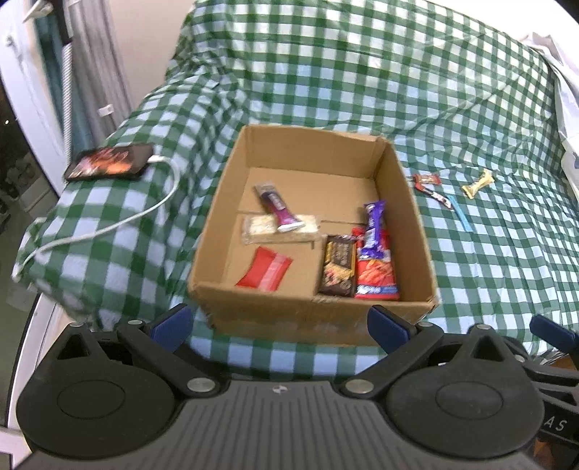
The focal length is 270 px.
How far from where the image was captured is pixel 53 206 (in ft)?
2.64

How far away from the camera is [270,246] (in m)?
0.41

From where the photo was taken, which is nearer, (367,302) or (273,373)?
(367,302)

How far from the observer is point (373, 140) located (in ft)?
1.47

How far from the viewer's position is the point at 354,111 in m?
0.62

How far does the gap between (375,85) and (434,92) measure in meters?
0.17

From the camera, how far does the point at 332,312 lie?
27.2 centimetres

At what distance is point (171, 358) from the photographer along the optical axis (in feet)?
0.23

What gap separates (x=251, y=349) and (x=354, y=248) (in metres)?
0.21

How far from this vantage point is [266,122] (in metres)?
0.66

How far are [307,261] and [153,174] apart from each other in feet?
0.88

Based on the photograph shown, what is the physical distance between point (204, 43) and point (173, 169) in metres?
0.43

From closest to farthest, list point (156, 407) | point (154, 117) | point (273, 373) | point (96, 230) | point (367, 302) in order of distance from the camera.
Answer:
1. point (156, 407)
2. point (367, 302)
3. point (96, 230)
4. point (273, 373)
5. point (154, 117)

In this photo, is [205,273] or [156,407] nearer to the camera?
[156,407]

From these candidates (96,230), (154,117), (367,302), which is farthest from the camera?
(154,117)

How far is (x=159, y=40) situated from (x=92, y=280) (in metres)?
0.88

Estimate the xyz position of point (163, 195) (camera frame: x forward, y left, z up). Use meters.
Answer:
(0.375, 0.178, 0.070)

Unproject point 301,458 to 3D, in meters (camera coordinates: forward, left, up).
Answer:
(0.037, -0.004, -0.040)

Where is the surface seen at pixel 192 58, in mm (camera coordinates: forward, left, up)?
(560, 235, 481)

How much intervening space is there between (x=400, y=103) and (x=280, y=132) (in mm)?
373

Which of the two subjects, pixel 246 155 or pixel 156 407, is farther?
pixel 246 155

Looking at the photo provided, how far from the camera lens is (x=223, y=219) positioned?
37.5 centimetres

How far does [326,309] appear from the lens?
0.879 ft
